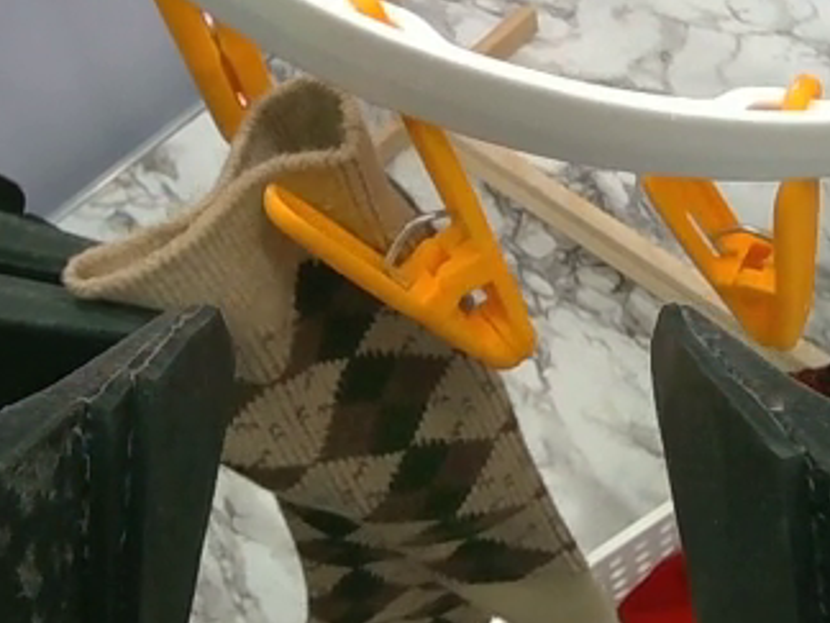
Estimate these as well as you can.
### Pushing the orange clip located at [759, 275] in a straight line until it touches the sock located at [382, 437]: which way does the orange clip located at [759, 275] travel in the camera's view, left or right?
left

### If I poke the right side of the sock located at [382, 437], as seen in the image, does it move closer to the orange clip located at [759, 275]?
no

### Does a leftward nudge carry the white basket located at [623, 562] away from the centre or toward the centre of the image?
toward the centre

